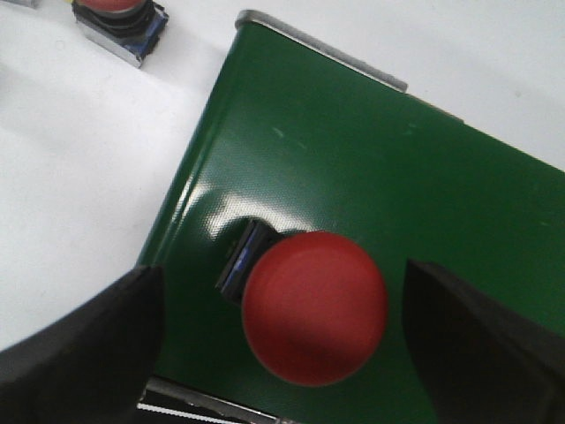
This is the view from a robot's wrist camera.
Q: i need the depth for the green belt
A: 0.192 metres.
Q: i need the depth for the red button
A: 0.117 metres.
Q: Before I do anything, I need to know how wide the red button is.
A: 0.041 metres.
